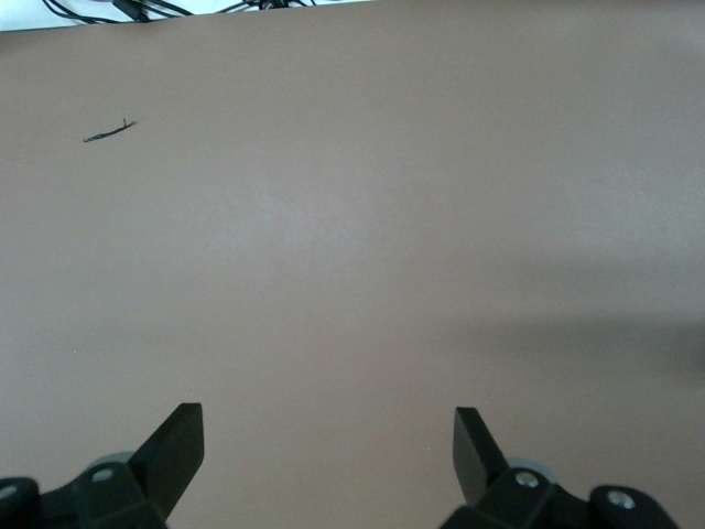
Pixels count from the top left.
1. dist point (386,369) to point (578,470) in m? A rough figure will do. Reply in plain English.
Just about 0.29 metres.
2. Can you tell how far point (548,504) is from the camera in m? A rough figure will do. Reply in plain English.
Somewhere near 0.10 metres.
3. Depth to point (463,281), please. Give it in m. A rough figure will do. Reply in plain English.
0.57 metres, roughly.
4. Where along the depth axis is point (441,332), counting from the camera in m? A rough figure will do. Reply in plain English.
It's roughly 0.58 metres from the lens.
5. how far away is point (463,281) from point (548,504)
Give it in m. A rough figure will do. Reply in plain English.
I get 0.48 metres.
